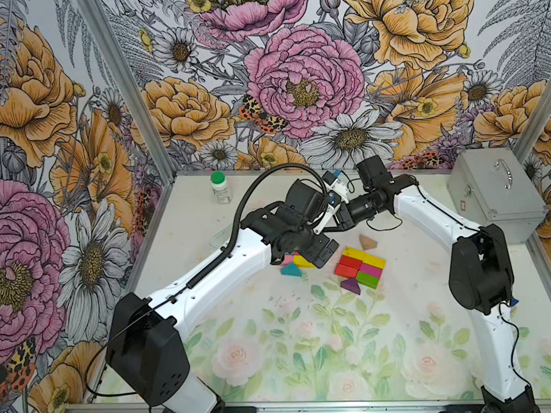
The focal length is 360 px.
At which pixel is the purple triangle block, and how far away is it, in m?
(350, 284), 0.951 m
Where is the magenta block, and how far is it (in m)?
(367, 268), 0.993 m
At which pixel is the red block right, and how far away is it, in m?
(352, 263), 1.004 m
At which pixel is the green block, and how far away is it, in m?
(362, 278), 0.978 m
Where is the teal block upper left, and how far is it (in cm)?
(292, 269), 98.0 cm
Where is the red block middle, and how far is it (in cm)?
(340, 269), 98.4 cm
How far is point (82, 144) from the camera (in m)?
0.832
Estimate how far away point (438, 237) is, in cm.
65.1
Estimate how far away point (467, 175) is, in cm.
104.8
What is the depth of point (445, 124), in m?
1.136
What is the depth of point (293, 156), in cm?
123.3
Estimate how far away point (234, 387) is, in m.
0.806
